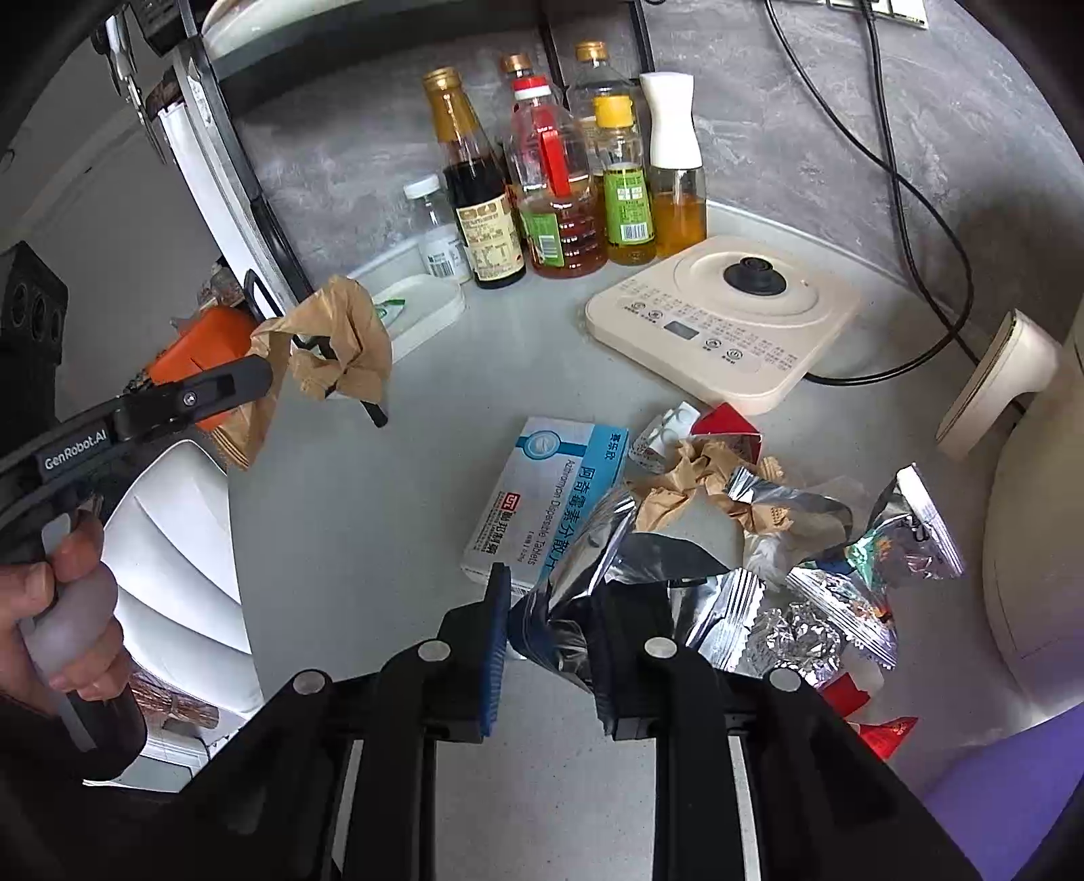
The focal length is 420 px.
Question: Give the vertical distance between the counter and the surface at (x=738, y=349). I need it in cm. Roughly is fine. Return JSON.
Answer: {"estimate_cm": 3}

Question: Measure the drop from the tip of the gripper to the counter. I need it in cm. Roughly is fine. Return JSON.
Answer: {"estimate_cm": 8}

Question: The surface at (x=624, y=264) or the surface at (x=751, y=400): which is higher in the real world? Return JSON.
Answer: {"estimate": "surface at (x=751, y=400)"}

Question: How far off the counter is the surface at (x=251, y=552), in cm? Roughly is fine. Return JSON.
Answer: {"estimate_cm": 0}

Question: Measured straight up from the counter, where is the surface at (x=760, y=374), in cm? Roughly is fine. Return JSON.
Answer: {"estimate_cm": 3}

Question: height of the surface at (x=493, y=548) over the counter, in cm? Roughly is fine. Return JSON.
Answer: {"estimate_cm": 2}

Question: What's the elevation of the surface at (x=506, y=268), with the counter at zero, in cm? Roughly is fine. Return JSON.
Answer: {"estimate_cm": 2}

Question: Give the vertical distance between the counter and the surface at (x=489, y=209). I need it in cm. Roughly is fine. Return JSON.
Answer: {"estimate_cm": 9}

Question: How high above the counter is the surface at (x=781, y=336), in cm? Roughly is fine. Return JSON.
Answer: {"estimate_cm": 3}

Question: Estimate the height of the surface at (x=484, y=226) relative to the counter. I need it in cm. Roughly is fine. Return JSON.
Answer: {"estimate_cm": 7}

